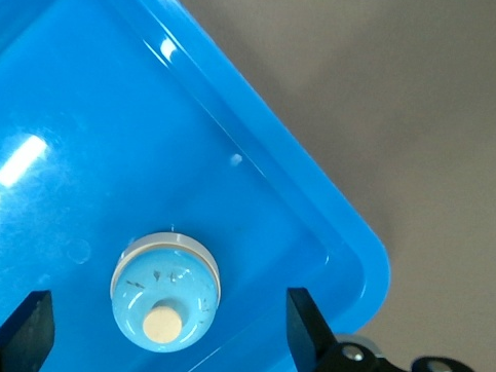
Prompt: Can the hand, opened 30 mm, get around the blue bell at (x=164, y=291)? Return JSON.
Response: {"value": false}

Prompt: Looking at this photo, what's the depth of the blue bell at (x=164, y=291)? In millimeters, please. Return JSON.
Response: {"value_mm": 207}

